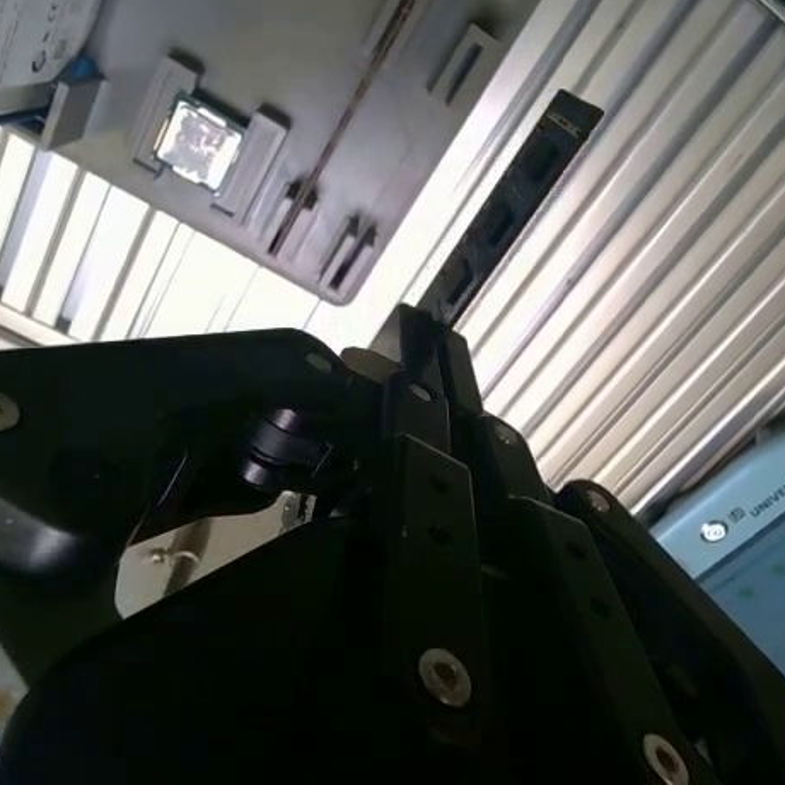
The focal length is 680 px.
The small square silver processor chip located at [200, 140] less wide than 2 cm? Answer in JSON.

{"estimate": false}

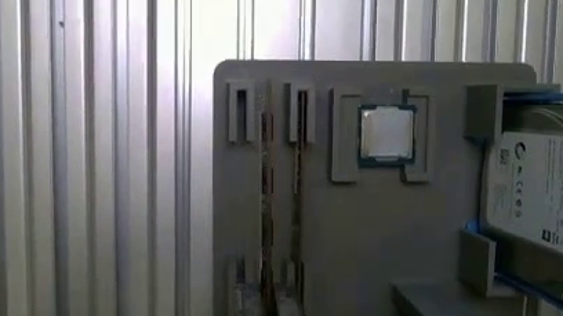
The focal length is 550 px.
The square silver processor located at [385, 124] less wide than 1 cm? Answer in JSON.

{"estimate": false}

